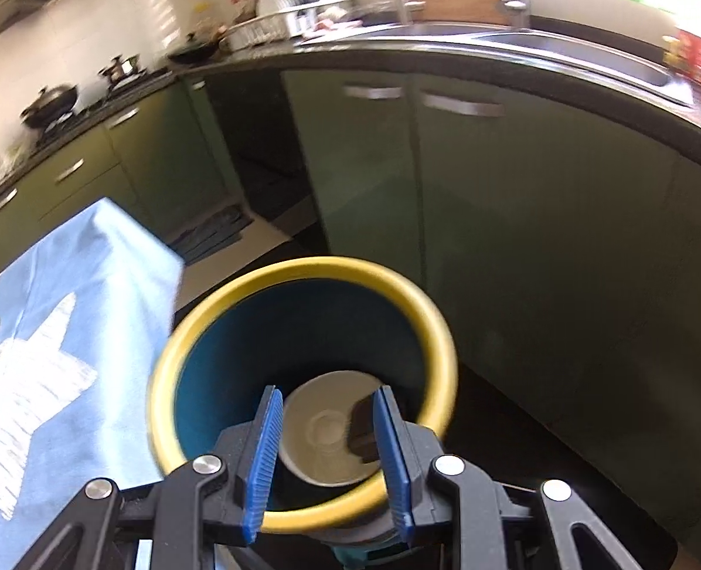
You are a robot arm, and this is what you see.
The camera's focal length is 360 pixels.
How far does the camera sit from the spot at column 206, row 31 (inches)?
52.4 inches from the camera.
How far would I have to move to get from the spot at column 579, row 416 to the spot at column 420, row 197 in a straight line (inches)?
~21.4 inches
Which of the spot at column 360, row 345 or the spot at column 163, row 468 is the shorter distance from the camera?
Should be the spot at column 163, row 468.
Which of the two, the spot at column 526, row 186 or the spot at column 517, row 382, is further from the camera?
The spot at column 517, row 382 is farther.
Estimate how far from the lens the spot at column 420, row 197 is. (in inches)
25.7 inches or so.
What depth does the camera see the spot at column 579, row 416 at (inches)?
It's 23.2 inches away.
